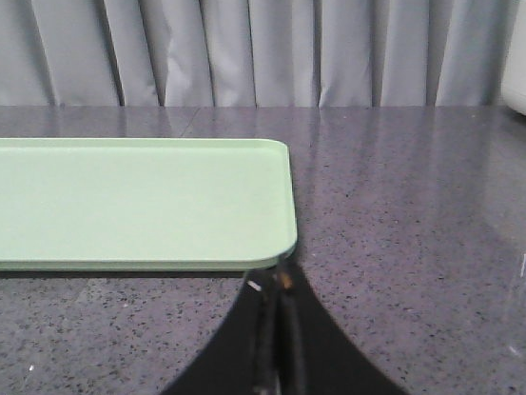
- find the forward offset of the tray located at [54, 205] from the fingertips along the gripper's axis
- 0.264 meters
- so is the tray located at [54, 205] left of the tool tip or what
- yes
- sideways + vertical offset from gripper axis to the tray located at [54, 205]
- left by 0.183 meters, down by 0.092 meters
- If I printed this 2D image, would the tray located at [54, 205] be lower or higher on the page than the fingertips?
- higher
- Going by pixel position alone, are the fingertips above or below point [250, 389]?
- above
